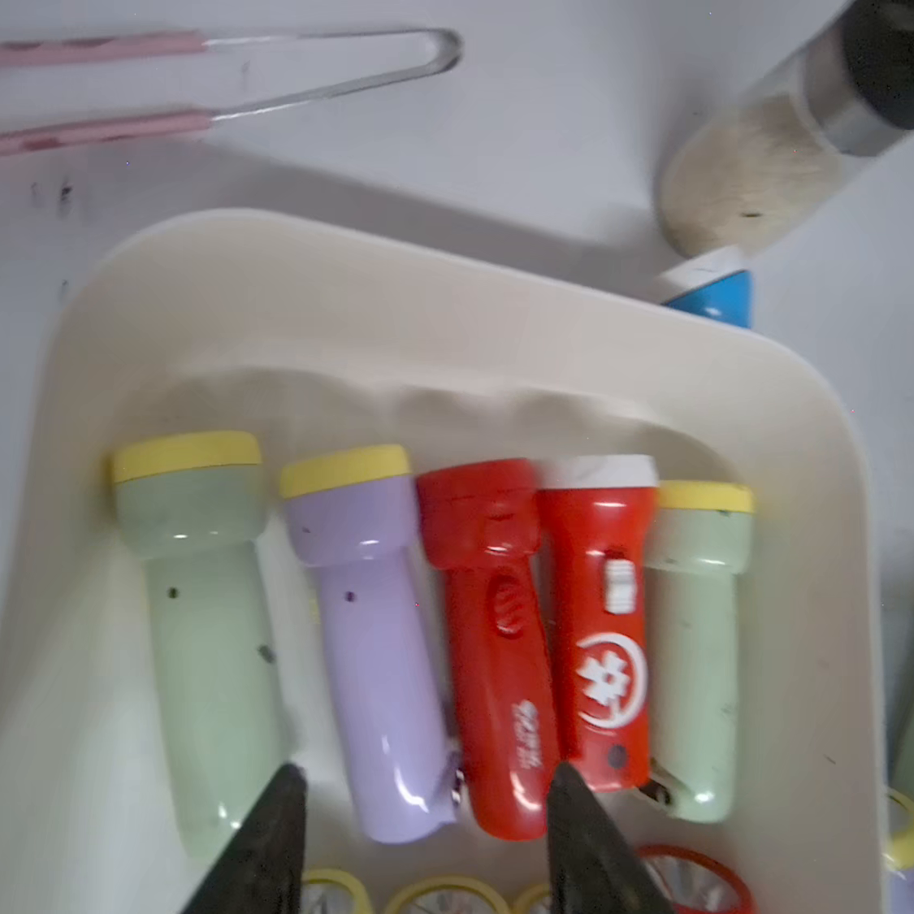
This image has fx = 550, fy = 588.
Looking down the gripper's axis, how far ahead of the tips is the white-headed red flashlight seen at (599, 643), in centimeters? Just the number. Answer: 8.8
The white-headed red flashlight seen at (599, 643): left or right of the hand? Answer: right
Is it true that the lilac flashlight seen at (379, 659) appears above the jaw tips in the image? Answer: yes
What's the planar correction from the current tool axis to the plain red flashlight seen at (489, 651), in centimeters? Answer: 2.2 right, 4.3 down
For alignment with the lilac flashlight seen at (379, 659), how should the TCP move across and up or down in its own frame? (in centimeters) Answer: 1.4 left, 4.0 down
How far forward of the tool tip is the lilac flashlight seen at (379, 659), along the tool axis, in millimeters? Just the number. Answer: 70
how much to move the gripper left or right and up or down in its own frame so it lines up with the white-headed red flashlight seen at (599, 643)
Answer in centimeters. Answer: 6.3 right, 5.1 down
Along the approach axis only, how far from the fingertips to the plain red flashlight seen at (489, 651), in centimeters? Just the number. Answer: 7.7
